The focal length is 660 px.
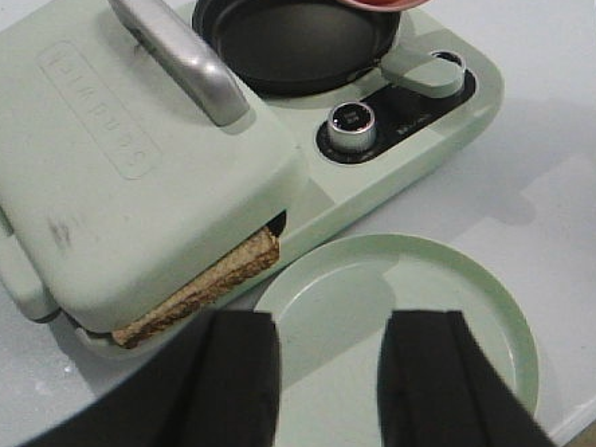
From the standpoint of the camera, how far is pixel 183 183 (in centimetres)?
38.5

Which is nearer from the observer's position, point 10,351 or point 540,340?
point 540,340

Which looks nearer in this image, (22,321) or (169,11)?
(169,11)

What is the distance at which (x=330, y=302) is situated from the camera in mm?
451

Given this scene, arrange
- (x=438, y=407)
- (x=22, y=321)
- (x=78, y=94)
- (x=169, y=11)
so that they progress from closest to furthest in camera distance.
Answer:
(x=438, y=407) < (x=169, y=11) < (x=78, y=94) < (x=22, y=321)

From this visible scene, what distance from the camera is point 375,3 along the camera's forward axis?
0.428 m

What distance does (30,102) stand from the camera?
0.443 metres

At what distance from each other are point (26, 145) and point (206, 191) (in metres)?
0.130

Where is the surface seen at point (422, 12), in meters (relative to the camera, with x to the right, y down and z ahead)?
(0.102, -0.173, 0.535)

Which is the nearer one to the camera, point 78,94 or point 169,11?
point 169,11

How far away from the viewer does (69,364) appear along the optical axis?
0.452 metres

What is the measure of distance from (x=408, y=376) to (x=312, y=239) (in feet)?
1.149

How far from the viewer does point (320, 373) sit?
42.4 centimetres

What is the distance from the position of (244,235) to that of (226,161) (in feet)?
0.149

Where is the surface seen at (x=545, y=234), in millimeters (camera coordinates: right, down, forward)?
(181, 8, 474)

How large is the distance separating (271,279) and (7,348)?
0.184 metres

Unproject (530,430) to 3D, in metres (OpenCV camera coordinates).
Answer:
(0.029, 0.026, 0.082)

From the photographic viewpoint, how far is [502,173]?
1.669 feet

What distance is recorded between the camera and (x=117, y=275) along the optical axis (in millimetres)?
366

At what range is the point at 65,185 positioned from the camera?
401 millimetres

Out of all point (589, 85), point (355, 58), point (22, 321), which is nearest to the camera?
point (22, 321)

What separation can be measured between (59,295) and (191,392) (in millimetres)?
303

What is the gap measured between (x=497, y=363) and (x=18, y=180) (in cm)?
31.7
